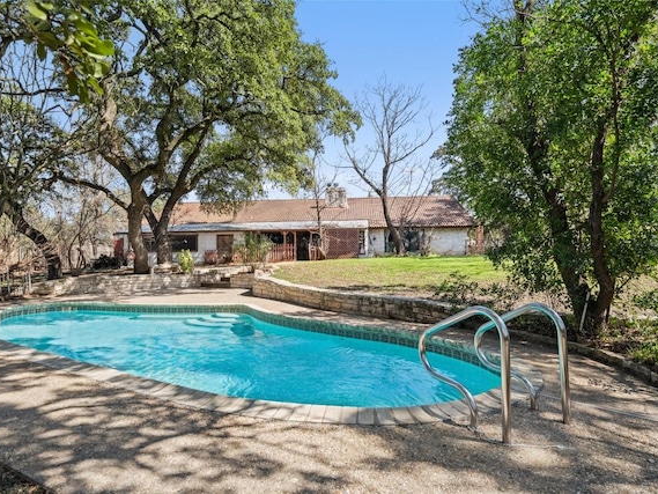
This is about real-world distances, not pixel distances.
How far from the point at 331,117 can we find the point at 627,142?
42.4ft

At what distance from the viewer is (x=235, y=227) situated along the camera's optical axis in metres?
28.0

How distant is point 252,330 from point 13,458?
7032 millimetres

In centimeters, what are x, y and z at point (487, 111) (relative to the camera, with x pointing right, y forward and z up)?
(284, 729, 243)

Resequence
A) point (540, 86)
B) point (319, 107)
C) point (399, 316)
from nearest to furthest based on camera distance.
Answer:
point (540, 86) < point (399, 316) < point (319, 107)

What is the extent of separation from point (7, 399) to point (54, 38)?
459cm

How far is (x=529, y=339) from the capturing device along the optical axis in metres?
6.87

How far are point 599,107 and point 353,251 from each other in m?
22.5

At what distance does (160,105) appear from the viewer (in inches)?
608

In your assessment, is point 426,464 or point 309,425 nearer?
point 426,464

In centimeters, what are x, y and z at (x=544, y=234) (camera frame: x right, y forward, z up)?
(354, 671, 21)

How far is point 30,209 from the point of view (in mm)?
17619

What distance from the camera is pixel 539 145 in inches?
262

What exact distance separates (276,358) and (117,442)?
4.69 m

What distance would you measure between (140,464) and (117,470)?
0.16m

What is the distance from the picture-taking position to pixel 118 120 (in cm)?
1750

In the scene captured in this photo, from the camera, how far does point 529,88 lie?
6059 millimetres

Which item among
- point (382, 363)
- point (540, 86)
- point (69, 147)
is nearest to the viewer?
point (540, 86)

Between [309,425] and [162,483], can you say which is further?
[309,425]

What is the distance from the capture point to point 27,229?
1467 centimetres

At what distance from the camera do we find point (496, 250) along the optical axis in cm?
704

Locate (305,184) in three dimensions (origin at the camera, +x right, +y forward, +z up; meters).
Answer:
(-1.11, 19.15, 2.98)

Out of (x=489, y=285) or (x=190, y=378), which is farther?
(x=489, y=285)
